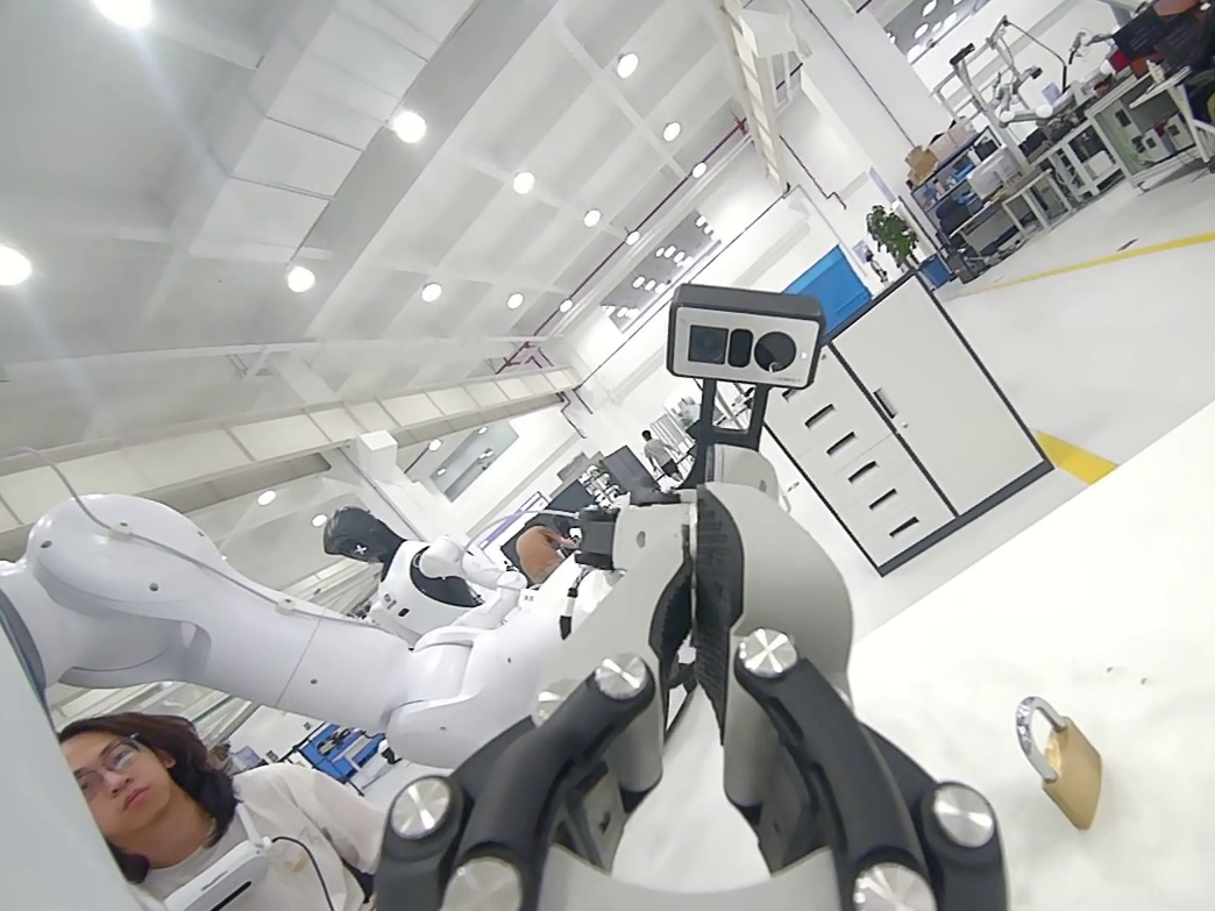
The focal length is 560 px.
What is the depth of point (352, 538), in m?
1.893
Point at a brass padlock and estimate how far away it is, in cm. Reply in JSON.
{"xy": [1070, 767], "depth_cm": 26.9}
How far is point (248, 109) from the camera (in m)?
2.911
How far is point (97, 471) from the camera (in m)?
3.607
